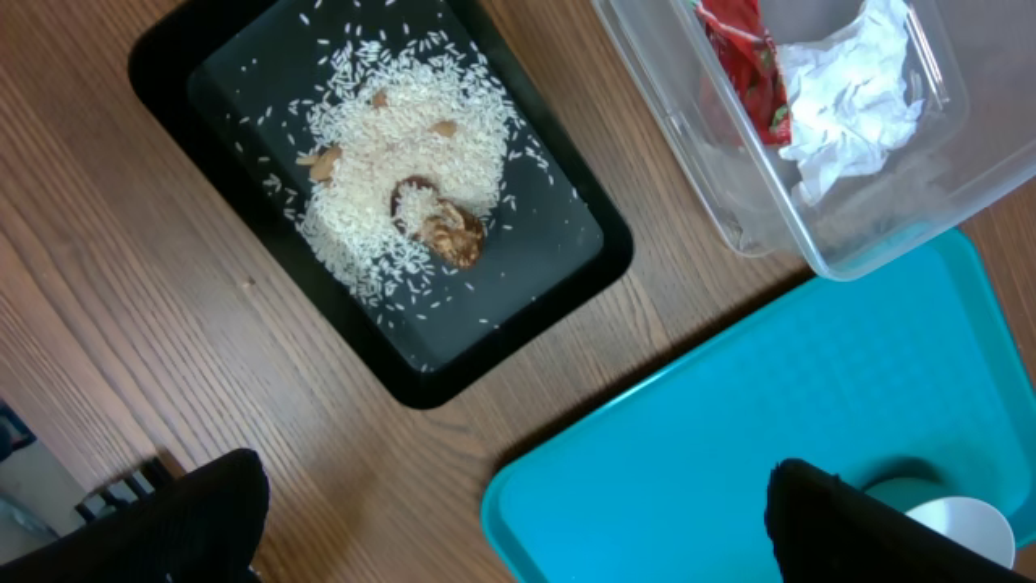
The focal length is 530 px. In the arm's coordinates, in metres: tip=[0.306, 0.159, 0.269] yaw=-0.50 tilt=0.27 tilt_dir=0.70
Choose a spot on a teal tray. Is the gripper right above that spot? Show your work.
Teal tray: pixel (729, 438)
Spot straight below the gripper: (479, 261)
Gap right in the image ~ 0.192 m
Gap up in the image ~ -0.139 m
Image right, in the arm's axes = (cos(yaw), sin(yaw)) = (cos(-0.50), sin(-0.50)) = (0.878, -0.479)
Image up, in the arm's axes = (-sin(yaw), cos(yaw)) = (0.479, 0.878)
Move = gap right * image right + gap up * image up = 0.192 * (0.878, -0.479) + (-0.139) * (0.479, 0.878) = (0.102, -0.214) m
New position = tip + move = (0.306, 0.159) + (0.102, -0.214) = (0.408, -0.055) m
Distance to move = sqrt(0.102**2 + (-0.214)**2) = 0.237 m
Lined up (within 0.02 m)? 0.237 >= 0.02, so no
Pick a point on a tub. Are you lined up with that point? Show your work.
Tub: pixel (729, 178)
Spot straight below the gripper: (479, 261)
Gap right in the image ~ 0.169 m
Gap up in the image ~ 0.057 m
Image right, in the arm's axes = (cos(yaw), sin(yaw)) = (cos(-0.50), sin(-0.50)) = (0.878, -0.479)
Image up, in the arm's axes = (-sin(yaw), cos(yaw)) = (0.479, 0.878)
Move = gap right * image right + gap up * image up = 0.169 * (0.878, -0.479) + 0.057 * (0.479, 0.878) = (0.176, -0.031) m
New position = tip + move = (0.306, 0.159) + (0.176, -0.031) = (0.482, 0.128) m
Distance to move = sqrt(0.176**2 + (-0.031)**2) = 0.179 m
Lined up (within 0.02 m)? 0.179 >= 0.02, so no
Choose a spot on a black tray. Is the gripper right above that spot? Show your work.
Black tray: pixel (211, 81)
Spot straight below the gripper: (479, 261)
Gap right in the image ~ -0.166 m
Gap up in the image ~ 0.113 m
Image right, in the arm's axes = (cos(yaw), sin(yaw)) = (cos(-0.50), sin(-0.50)) = (0.878, -0.479)
Image up, in the arm's axes = (-sin(yaw), cos(yaw)) = (0.479, 0.878)
Move = gap right * image right + gap up * image up = -0.166 * (0.878, -0.479) + 0.113 * (0.479, 0.878) = (-0.092, 0.179) m
New position = tip + move = (0.306, 0.159) + (-0.092, 0.179) = (0.214, 0.338) m
Distance to move = sqrt((-0.092)**2 + 0.179**2) = 0.201 m
Lined up (within 0.02 m)? 0.201 >= 0.02, so no
